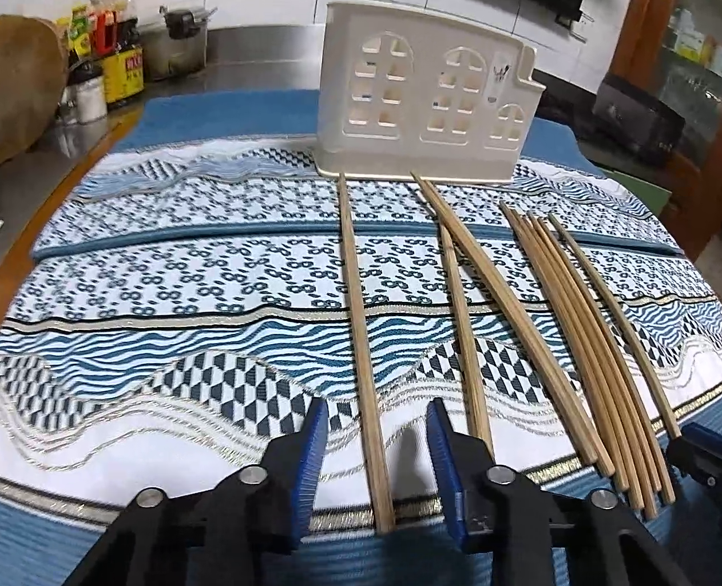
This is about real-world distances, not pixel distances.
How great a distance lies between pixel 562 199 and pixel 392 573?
348 mm

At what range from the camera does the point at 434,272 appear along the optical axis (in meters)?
0.209

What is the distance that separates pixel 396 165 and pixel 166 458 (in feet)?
0.848

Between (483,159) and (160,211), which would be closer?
(160,211)

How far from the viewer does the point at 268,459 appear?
8.3 cm

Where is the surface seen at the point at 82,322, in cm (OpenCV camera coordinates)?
(-15.5, 1.3, 15.0)

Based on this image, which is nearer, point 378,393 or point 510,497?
point 510,497

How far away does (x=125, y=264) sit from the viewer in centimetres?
18.2

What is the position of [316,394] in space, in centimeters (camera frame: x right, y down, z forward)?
(-1.9, 4.2, 14.4)

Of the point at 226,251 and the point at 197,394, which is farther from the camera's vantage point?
the point at 226,251

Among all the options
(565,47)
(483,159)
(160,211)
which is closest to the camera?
(160,211)

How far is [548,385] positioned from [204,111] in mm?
456

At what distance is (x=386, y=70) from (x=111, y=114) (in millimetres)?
584

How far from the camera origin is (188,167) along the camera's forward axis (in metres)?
0.269

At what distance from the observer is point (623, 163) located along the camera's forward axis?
29.89 inches

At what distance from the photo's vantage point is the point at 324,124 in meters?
0.253

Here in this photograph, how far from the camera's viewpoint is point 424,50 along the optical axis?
206mm

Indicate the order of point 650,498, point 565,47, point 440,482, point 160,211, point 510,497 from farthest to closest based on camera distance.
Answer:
point 565,47 → point 160,211 → point 650,498 → point 440,482 → point 510,497

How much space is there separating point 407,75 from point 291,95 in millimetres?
260

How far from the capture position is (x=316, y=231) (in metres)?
0.222

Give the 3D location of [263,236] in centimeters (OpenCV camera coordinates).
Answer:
(-6.1, -3.6, 21.4)

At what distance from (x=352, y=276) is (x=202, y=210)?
119mm

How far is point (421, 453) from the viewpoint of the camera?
131 millimetres
